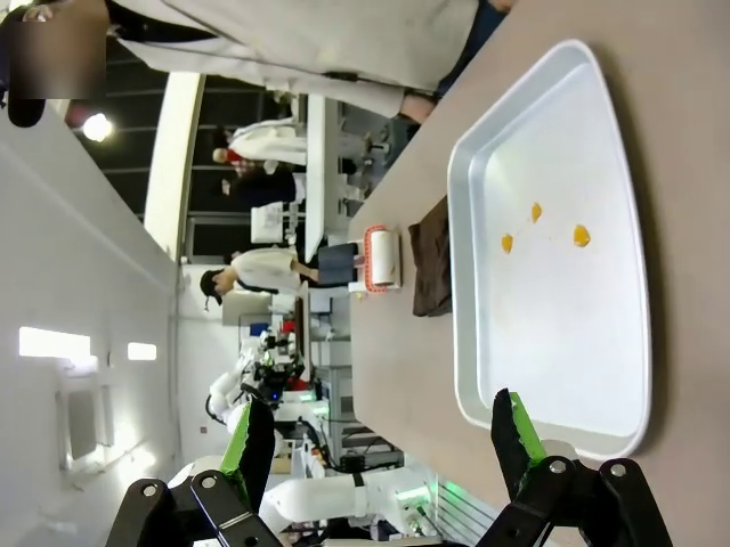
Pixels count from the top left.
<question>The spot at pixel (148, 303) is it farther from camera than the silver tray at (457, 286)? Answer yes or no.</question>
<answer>Yes.</answer>
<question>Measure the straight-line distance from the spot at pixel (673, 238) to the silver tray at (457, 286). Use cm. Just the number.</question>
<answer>30.9</answer>
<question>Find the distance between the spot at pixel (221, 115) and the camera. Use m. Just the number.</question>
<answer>5.309</answer>
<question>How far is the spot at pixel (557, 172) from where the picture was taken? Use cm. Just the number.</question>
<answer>36.9</answer>
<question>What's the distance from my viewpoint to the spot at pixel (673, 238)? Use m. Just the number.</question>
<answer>0.237</answer>
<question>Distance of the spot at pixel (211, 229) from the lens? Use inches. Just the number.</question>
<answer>216.9</answer>
